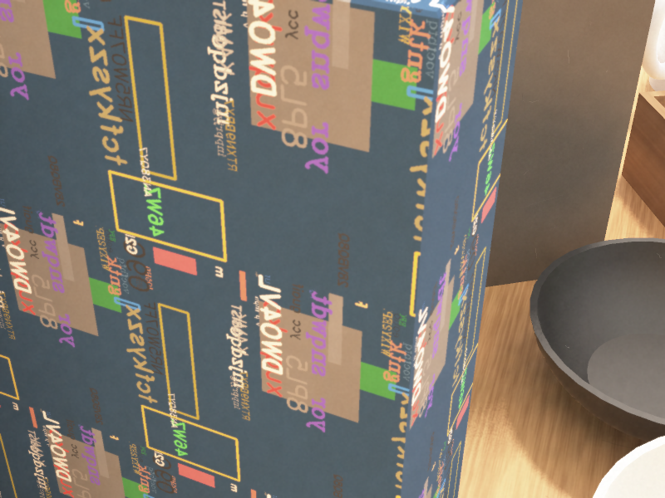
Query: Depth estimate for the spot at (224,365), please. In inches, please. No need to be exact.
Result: 9 inches
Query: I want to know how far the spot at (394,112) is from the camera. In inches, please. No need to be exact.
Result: 7 inches
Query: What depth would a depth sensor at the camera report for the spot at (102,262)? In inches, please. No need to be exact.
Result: 9 inches
